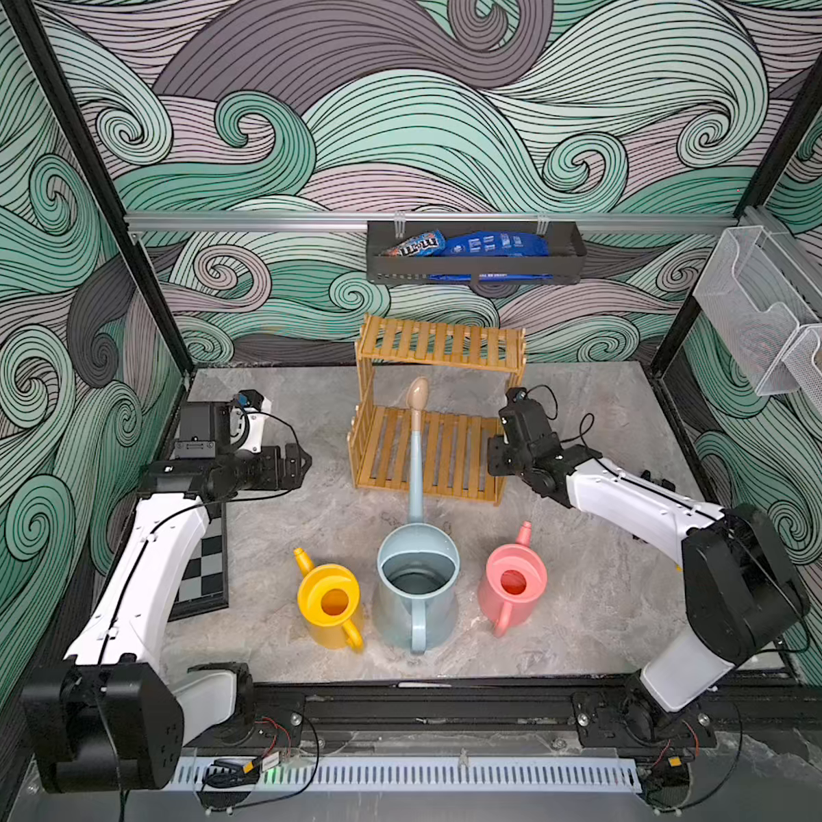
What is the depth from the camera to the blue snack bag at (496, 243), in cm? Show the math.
Real size ≈ 19.8 cm
Edge pixels: (444, 243), (547, 243)
Size in pixels = 547 − 444 = 103 px
Focal length ≈ 500 px
Distance = focal length × real size / size in pixels = 500 × 19.8 / 103 = 96.1 cm
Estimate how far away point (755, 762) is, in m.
0.71
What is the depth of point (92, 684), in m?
0.41
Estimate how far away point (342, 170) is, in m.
0.93
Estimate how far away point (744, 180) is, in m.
0.91
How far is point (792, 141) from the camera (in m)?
0.84
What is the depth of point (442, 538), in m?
0.72
